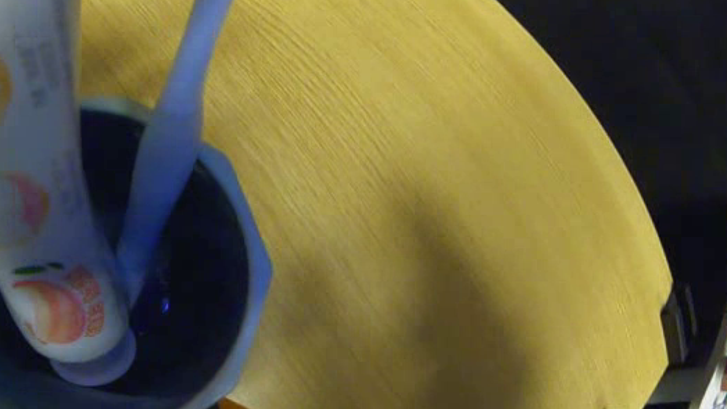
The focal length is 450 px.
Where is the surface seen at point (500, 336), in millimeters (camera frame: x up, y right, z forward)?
(-97, 103, 289)

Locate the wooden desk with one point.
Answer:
(462, 261)

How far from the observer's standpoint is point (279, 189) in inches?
9.03

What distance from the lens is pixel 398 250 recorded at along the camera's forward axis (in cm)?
25.6

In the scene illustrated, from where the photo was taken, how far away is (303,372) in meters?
0.219

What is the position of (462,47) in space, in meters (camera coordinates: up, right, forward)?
(0.130, 0.087, 0.320)

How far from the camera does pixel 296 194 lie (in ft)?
0.764

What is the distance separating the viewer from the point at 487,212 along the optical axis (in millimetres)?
295

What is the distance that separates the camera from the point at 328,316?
9.04 inches

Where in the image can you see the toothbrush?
[206, 24]

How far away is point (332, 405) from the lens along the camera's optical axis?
0.224 meters

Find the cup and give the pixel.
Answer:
(24, 401)

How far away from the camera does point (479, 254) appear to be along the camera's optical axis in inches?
11.27
